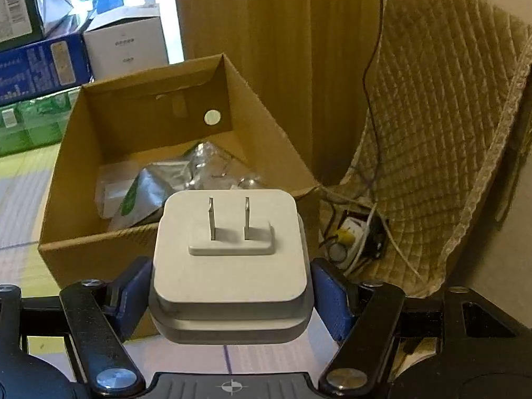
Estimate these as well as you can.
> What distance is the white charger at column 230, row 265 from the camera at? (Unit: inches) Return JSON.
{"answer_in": 4.9}
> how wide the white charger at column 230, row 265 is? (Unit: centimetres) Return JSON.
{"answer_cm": 5.1}
